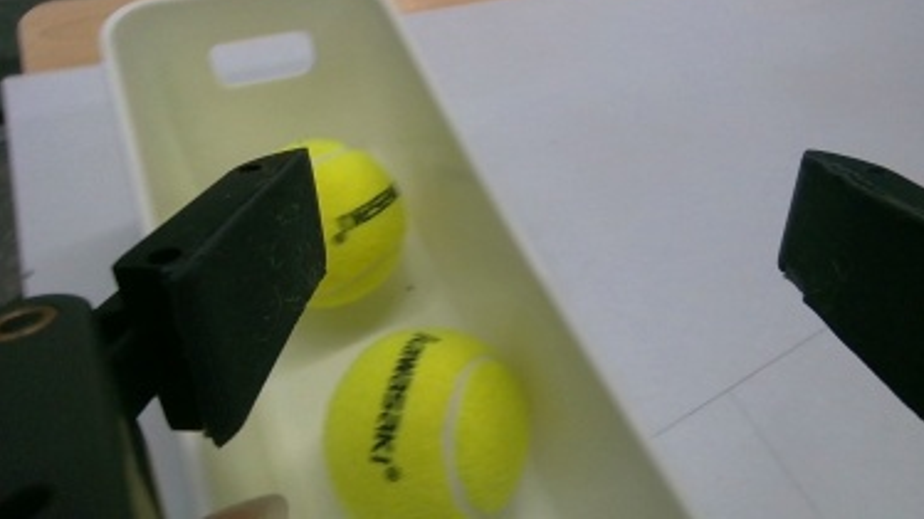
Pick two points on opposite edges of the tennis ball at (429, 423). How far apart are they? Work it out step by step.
True span ≈ 6.4 cm
Edges: (327, 423), (527, 423)
Apparent span = 527 − 327 = 200 px
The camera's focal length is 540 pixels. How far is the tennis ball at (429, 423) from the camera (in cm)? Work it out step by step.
Depth = focal length × true span / apparent span = 540 × 6.4 / 200 = 17.3 cm
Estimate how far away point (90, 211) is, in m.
0.246
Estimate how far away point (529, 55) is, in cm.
36.2
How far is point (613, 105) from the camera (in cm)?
34.5
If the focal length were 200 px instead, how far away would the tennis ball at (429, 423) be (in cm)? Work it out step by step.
Depth = focal length × true span / apparent span = 200 × 6.4 / 200 = 6.4 cm
